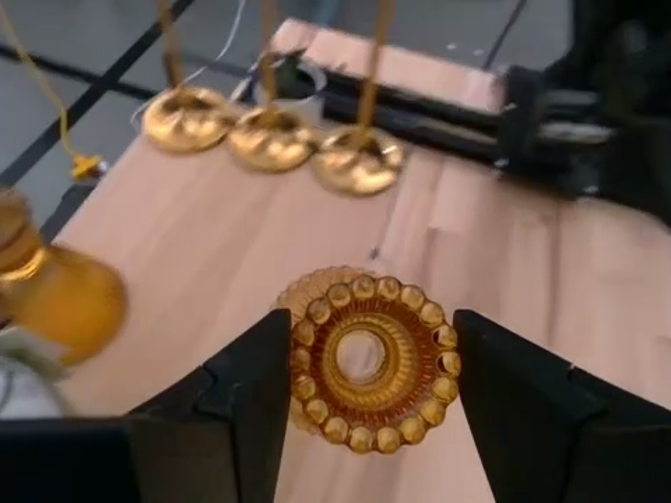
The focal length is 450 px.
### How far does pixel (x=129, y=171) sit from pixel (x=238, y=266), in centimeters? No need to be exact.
11 cm

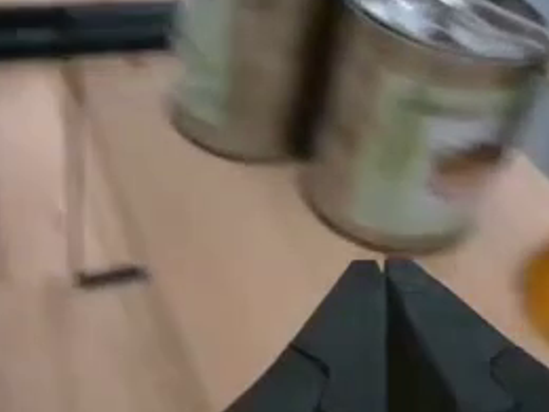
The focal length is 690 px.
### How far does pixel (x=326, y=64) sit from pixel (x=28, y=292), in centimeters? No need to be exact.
24 cm

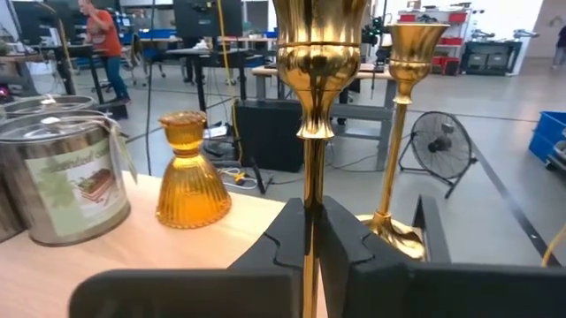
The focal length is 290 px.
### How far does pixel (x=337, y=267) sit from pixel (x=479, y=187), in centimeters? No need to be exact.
272 cm

